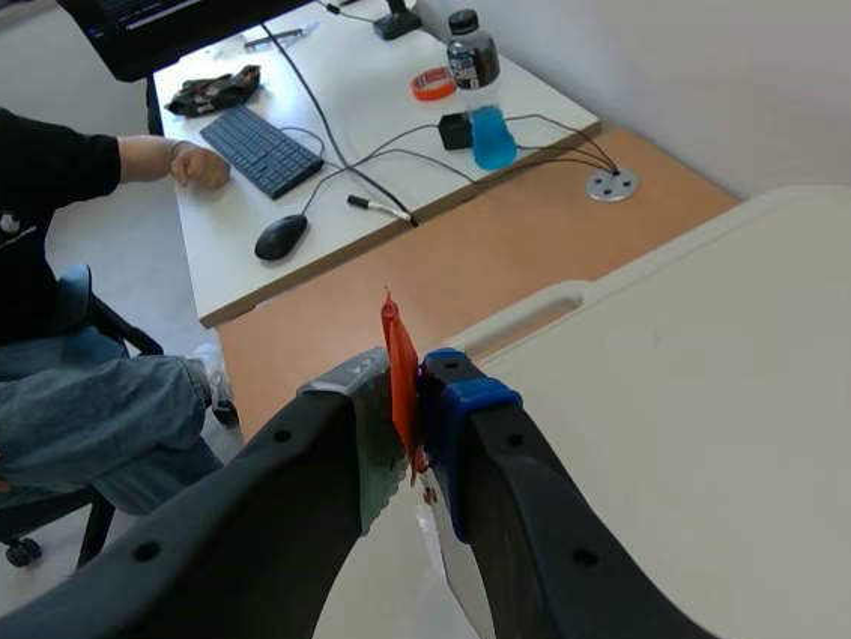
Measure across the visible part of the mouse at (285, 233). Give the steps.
True size ≈ 9.6 cm
Opposite edges: (261, 257), (303, 216)
Apparent size = √((303 − 261)² + (257 − 216)²) = 59 px
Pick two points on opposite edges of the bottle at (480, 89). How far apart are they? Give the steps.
True size ≈ 5.9 cm
Opposite edges: (458, 95), (498, 85)
Apparent size = √((498 − 458)² + (95 − 85)²) = 41 px
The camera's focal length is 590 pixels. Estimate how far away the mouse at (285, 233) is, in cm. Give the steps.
Distance from the camera = focal length × true size ÷ apparent size = 590 × 9.6 ÷ 59 = 96.0 cm
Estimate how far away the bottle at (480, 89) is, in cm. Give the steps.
Distance from the camera = focal length × true size ÷ apparent size = 590 × 5.9 ÷ 41 = 84.9 cm
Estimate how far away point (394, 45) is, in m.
1.315
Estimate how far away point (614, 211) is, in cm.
81.2
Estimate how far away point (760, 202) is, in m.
0.447
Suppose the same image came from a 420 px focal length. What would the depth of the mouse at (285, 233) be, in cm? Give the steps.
Distance from the camera = focal length × true size ÷ apparent size = 420 × 9.6 ÷ 59 = 68.3 cm
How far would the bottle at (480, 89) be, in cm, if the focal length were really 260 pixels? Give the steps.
Distance from the camera = focal length × true size ÷ apparent size = 260 × 5.9 ÷ 41 = 37.4 cm
